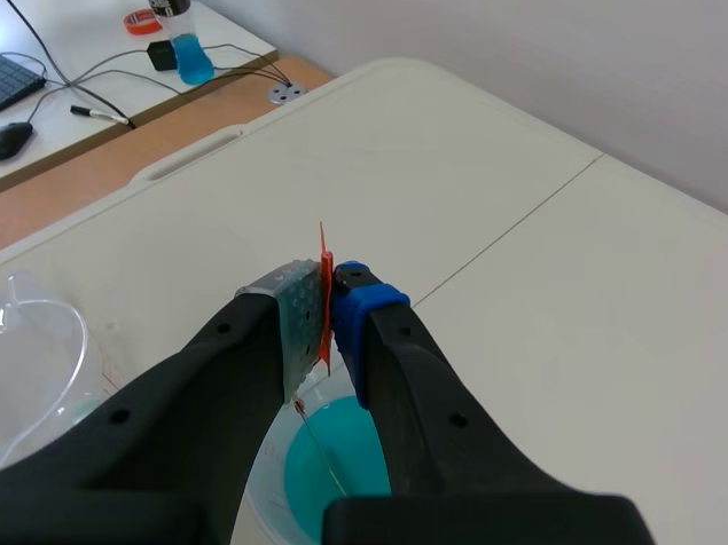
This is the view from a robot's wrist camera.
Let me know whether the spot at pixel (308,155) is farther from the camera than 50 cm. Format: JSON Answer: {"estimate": false}
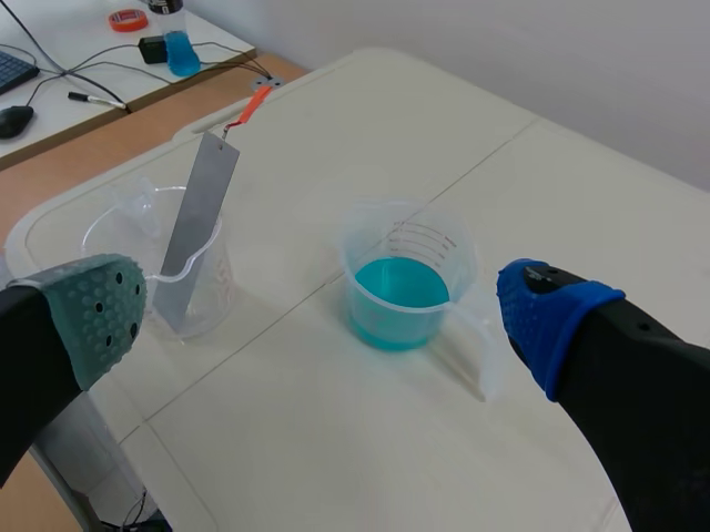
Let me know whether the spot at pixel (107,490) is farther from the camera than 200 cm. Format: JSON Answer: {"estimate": false}
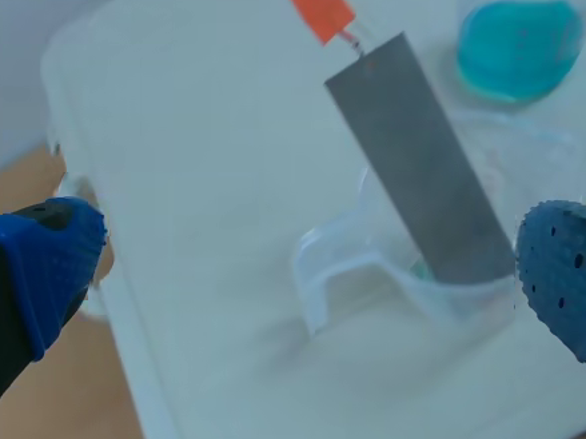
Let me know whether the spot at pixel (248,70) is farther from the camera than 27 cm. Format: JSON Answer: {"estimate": true}
